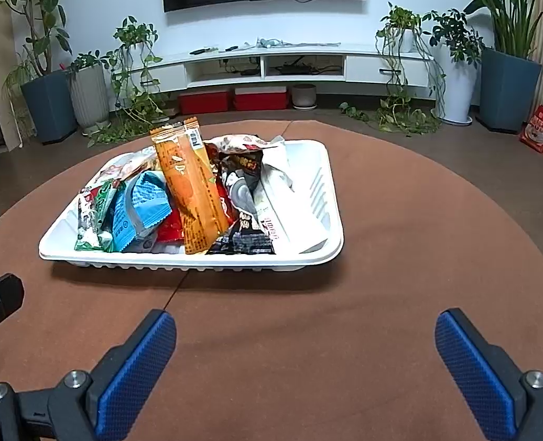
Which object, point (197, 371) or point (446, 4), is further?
point (446, 4)

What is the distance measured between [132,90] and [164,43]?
422mm

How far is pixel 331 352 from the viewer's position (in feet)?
0.627

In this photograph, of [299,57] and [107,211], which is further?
[299,57]

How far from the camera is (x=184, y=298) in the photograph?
237 millimetres

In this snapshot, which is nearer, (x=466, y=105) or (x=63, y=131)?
(x=466, y=105)

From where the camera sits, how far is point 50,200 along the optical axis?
1.262ft

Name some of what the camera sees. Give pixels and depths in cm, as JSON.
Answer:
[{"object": "round table", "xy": [304, 382], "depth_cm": 17.6}, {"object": "orange packet", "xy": [192, 193], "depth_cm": 23.9}]

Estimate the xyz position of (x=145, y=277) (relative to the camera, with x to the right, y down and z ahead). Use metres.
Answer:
(-0.108, 0.048, 0.257)

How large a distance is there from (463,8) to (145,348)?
2532 mm

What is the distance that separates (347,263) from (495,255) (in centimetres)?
14.3

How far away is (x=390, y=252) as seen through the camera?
0.855ft

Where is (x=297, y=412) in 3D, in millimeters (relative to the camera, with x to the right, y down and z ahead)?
(12, 110, 161)

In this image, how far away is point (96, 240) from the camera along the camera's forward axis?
0.267 metres

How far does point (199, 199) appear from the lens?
241mm

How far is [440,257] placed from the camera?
0.816 ft

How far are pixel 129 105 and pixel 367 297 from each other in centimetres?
230.2

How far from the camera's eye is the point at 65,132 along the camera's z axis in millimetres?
2135
